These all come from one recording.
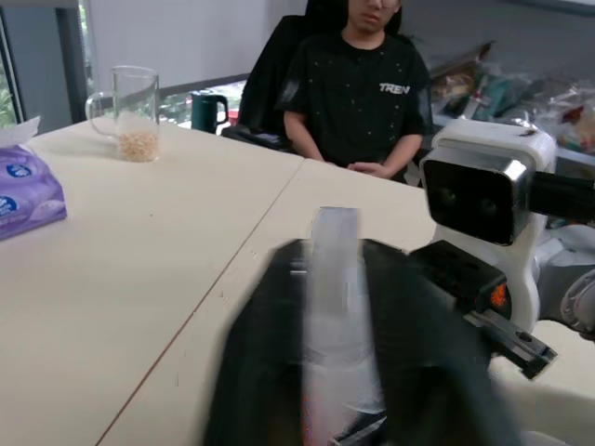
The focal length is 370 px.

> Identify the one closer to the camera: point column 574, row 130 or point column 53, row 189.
Point column 53, row 189
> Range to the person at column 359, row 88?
About 1.03 m
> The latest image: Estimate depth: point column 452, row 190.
About 0.16 m
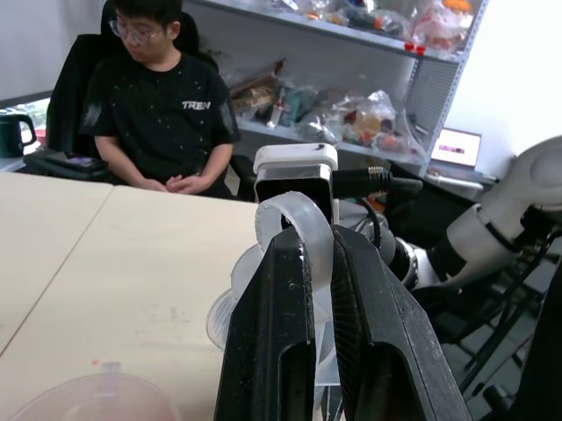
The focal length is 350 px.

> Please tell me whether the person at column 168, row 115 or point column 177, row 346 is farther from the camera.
The person at column 168, row 115
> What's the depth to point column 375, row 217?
About 0.29 m
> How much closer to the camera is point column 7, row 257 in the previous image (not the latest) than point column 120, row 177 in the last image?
0.67 m
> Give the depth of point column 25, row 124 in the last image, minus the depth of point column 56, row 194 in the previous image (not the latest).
0.85 m
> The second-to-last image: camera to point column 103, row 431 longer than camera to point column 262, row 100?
No
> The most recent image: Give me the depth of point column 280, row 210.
About 0.10 m
